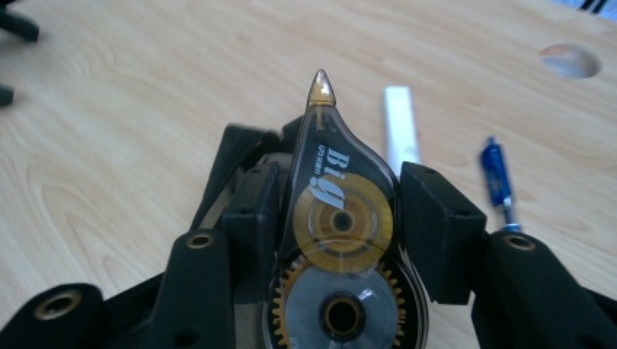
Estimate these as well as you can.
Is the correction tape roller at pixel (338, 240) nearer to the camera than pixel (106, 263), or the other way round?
correction tape roller at pixel (338, 240)

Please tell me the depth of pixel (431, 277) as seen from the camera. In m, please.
0.079

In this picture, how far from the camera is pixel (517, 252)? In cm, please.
6.4

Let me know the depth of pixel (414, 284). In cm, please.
8.9

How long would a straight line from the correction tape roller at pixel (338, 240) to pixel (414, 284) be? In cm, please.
2.4

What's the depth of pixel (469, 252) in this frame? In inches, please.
2.9

